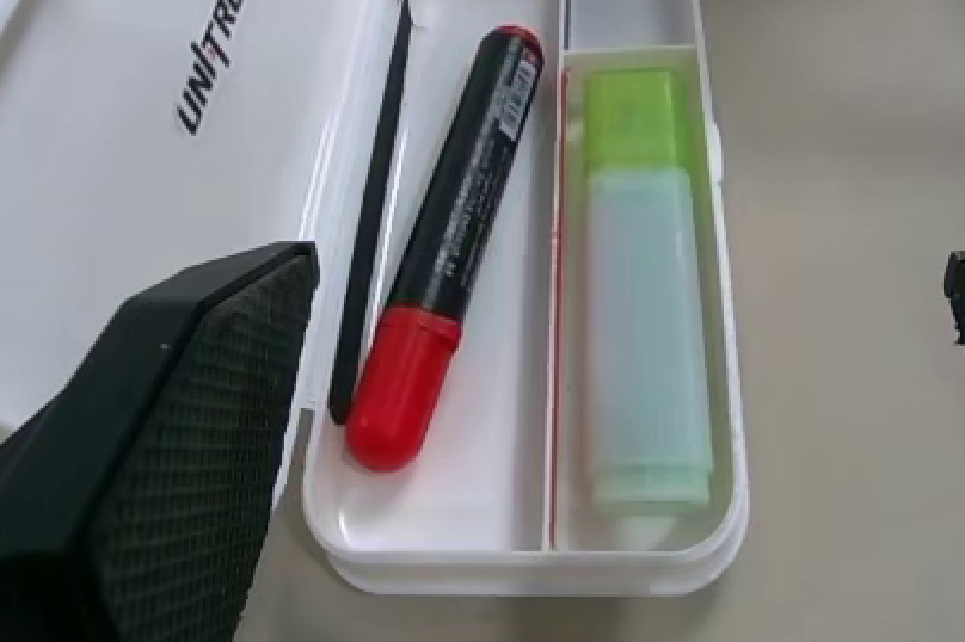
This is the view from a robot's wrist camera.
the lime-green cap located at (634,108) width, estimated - 2.5cm
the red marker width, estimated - 1.6cm
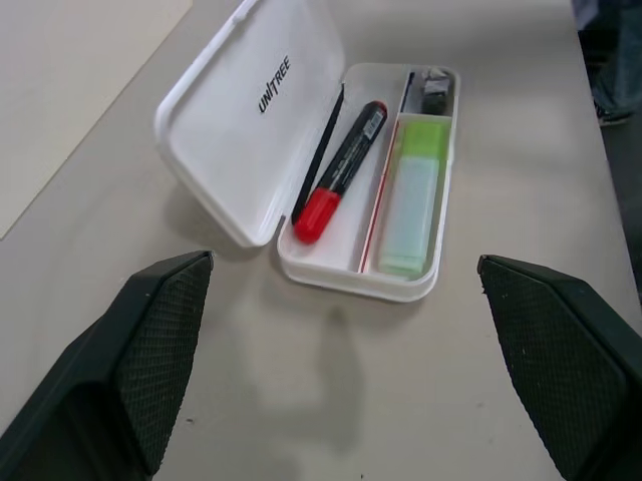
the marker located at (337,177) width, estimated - 1.7cm
